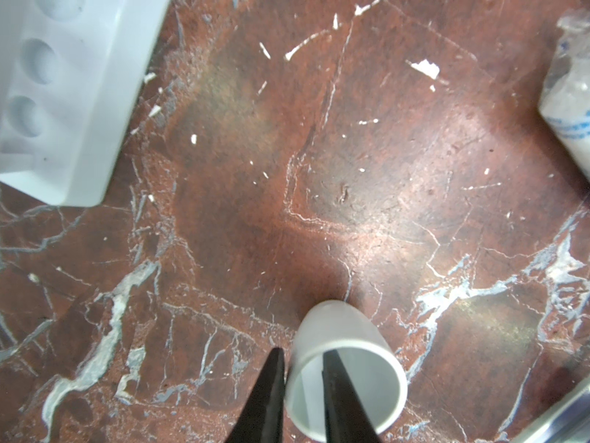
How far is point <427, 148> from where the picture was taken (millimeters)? Roughly 104 mm.
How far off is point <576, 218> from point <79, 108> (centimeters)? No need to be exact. Around 21 cm.
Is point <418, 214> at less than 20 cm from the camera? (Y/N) Y
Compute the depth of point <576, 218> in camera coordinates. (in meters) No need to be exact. Looks like 0.11 m.
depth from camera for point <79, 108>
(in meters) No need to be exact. Roughly 0.09 m from the viewpoint.
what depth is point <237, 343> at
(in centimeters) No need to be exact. Depth: 13 cm.
